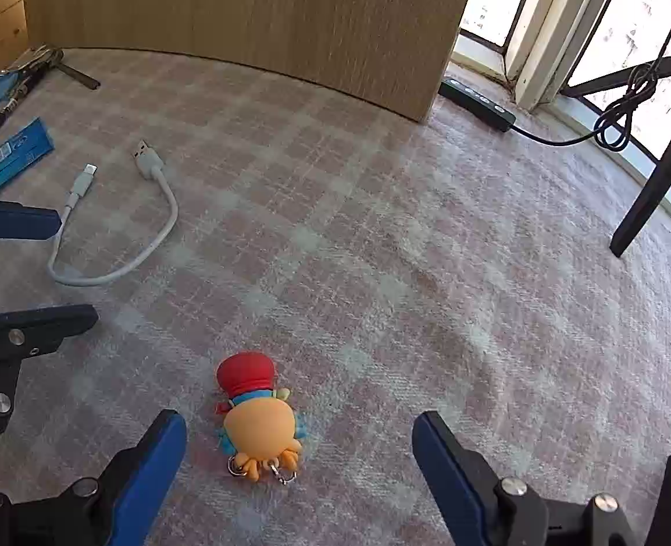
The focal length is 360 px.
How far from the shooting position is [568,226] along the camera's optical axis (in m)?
0.205

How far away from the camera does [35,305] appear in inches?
5.44

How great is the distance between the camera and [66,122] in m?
0.207

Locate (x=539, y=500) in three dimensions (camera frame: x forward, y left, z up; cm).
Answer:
(6.2, -5.0, -5.1)

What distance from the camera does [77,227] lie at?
0.162 meters

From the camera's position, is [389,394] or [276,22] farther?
[276,22]

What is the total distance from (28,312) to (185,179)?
11.2cm

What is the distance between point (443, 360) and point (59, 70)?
16.91 inches

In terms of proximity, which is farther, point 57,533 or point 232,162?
point 232,162

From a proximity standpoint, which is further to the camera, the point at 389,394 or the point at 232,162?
the point at 232,162

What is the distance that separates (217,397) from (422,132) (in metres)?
0.202

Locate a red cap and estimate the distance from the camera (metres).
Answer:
[246, 372], 0.124 metres

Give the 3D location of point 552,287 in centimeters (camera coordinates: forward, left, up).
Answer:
(17.9, -12.5, -0.4)

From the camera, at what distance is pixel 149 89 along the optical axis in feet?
0.743

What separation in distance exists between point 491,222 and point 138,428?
0.208 m

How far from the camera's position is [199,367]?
0.137 meters

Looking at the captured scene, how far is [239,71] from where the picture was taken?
24.2cm

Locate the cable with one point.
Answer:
(153, 248)

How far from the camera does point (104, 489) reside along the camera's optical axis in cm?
5.9
